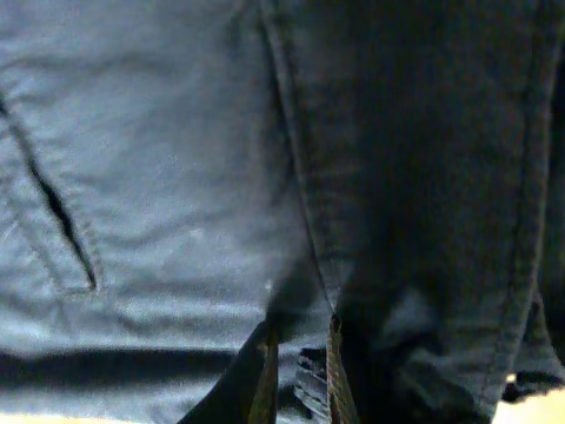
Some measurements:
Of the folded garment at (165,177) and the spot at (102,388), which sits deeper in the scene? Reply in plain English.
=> Given the folded garment at (165,177) and the spot at (102,388), the farther one from the lens is the spot at (102,388).
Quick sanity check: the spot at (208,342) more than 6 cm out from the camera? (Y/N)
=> Y.
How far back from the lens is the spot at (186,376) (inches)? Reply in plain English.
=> The estimated depth of the spot at (186,376) from the camera is 4.9 in.
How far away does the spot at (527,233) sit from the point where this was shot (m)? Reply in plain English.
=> From the lens, the spot at (527,233) is about 0.079 m away.
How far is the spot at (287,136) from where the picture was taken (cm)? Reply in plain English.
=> Relative to the camera, the spot at (287,136) sits at a depth of 8.8 cm.
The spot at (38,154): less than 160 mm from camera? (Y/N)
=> Y.
